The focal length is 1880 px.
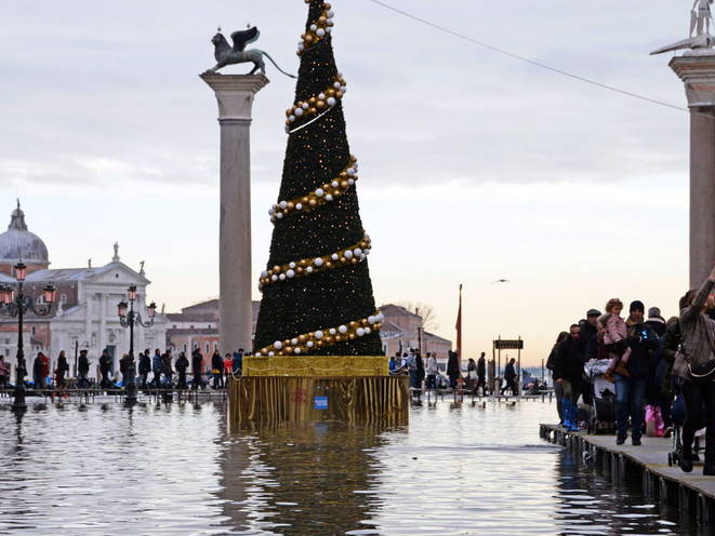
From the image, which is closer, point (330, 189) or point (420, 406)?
point (330, 189)

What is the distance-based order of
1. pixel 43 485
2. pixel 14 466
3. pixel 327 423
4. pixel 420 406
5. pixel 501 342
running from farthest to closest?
pixel 501 342
pixel 420 406
pixel 327 423
pixel 14 466
pixel 43 485

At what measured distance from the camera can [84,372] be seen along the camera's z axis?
6327 centimetres

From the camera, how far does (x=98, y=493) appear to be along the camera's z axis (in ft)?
50.7

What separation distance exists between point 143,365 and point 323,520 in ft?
153

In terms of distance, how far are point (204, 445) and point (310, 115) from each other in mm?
7953

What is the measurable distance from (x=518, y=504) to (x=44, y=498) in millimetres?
3753

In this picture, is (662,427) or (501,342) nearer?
(662,427)

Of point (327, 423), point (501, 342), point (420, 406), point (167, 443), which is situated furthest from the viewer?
point (501, 342)

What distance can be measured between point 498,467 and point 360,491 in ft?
12.1

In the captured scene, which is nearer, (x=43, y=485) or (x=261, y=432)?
(x=43, y=485)

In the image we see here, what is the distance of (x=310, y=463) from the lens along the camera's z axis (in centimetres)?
1904

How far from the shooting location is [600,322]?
753 inches

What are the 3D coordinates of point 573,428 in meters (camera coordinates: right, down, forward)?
(2.63, 1.95, 22.89)

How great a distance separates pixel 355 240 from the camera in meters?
30.1

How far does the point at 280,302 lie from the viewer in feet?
98.6

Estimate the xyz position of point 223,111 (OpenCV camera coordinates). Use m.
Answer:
(-3.14, -3.66, 43.95)

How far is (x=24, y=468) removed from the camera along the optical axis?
1896 cm

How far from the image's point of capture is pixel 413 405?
45944 mm

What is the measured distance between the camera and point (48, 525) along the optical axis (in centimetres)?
1262

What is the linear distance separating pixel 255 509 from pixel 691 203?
2779 cm

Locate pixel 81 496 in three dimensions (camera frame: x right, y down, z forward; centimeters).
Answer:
(-222, 184, 1511)

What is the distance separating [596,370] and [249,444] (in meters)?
5.41
